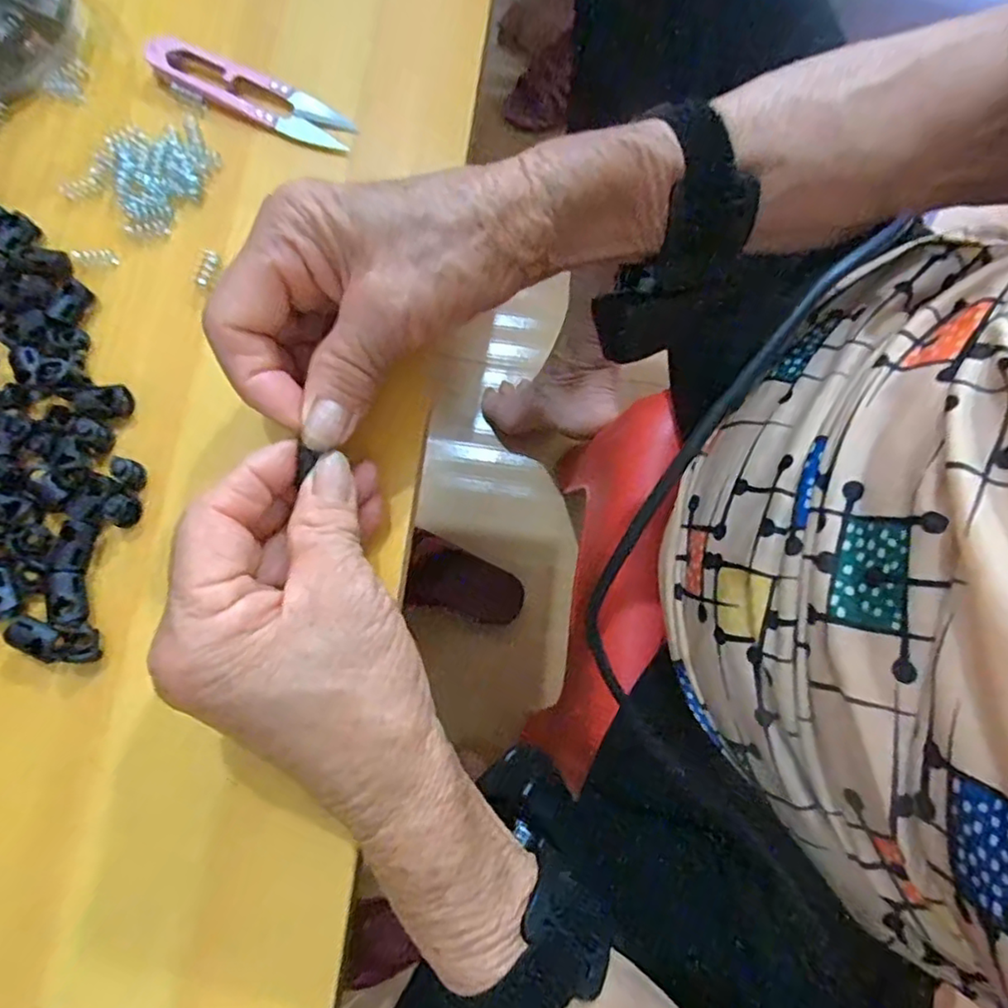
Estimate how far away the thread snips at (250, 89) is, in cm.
28.7
